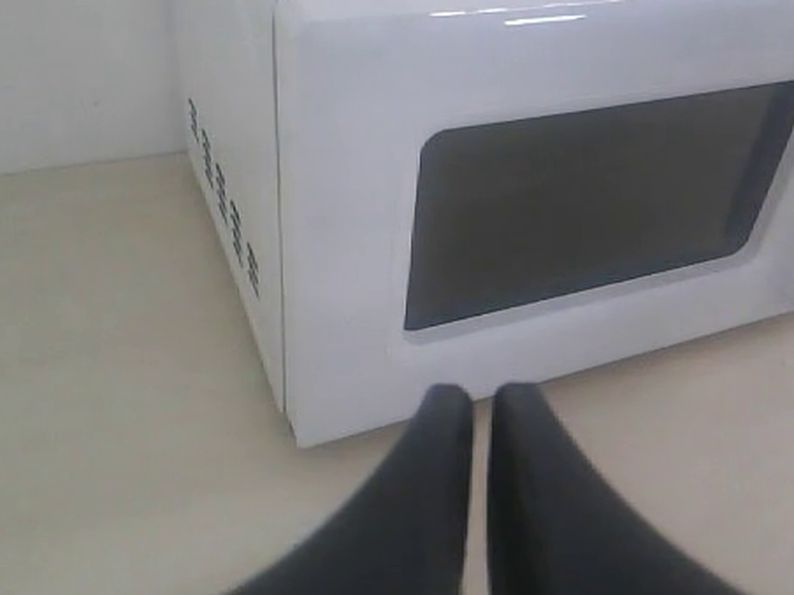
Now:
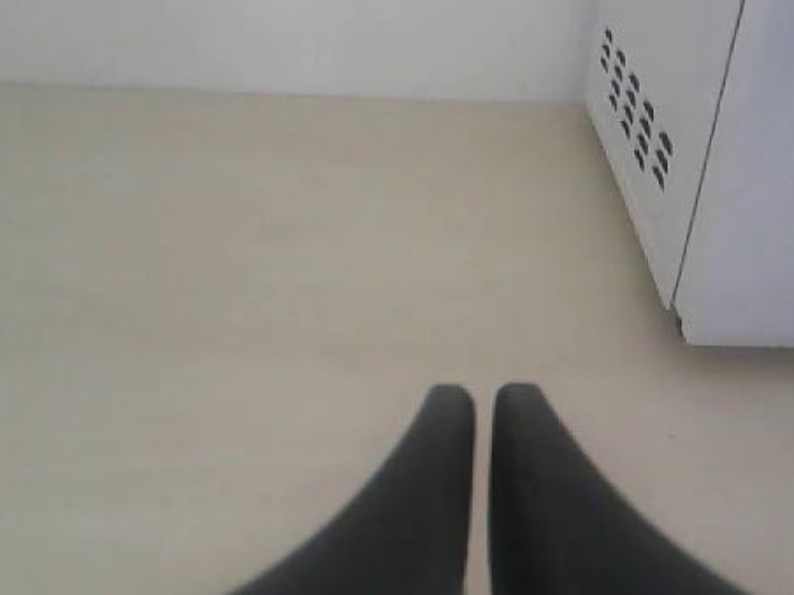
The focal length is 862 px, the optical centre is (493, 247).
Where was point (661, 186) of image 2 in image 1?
[257, 296]
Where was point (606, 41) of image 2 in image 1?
[192, 112]
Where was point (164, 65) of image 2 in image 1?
out of view
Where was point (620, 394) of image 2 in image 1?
[248, 513]
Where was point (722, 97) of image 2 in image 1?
[282, 246]
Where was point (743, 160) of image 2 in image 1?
[311, 304]
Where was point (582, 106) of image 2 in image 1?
[187, 159]
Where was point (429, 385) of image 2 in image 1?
[50, 565]
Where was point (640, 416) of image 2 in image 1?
[267, 534]
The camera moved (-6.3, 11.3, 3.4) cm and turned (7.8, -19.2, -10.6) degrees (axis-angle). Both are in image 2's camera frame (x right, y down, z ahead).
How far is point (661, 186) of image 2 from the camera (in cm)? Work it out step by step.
Match in image 1: (257, 296)
Lens distortion: small
Without the rotation = (257, 296) rotated by (-7.8, 19.2, 10.6) degrees = (533, 395)
Shift in y = 395 - 186 = 209 px
Pixels from centre = 395 - 247 = 148 px
Depth = (focal length * move down - pixels from centre * move ahead) / shift = (862 * 11.3 - 148 * 3.4) / 209 = (9740.6 - 503.2) / 209 = 9237.4 / 209 = 44.2 cm
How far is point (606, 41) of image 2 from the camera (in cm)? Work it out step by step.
Match in image 1: (192, 112)
Lens distortion: small
Without the rotation = (192, 112) rotated by (-7.8, 19.2, 10.6) degrees = (510, 211)
Shift in y = 211 - 41 = 170 px
Pixels from centre = 211 - 247 = -36 px
Depth = (focal length * move down - pixels from centre * move ahead) / shift = (862 * 11.3 - (-36) * 3.4) / 170 = (9740.6 - (-122.4)) / 170 = 9863 / 170 = 58.0 cm
